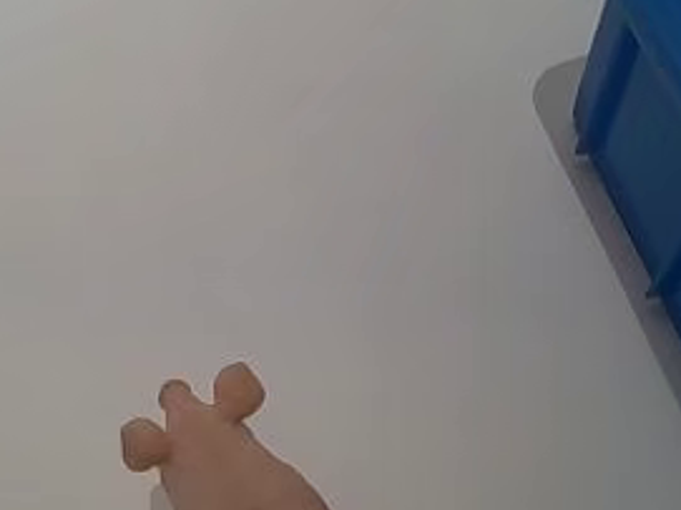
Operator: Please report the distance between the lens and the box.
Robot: The camera is 22.3 centimeters from the box.
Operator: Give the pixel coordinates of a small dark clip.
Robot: I can't see the small dark clip here.
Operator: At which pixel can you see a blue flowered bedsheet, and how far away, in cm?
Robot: This photo doesn't show any blue flowered bedsheet.
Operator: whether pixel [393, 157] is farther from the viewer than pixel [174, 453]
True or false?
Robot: true
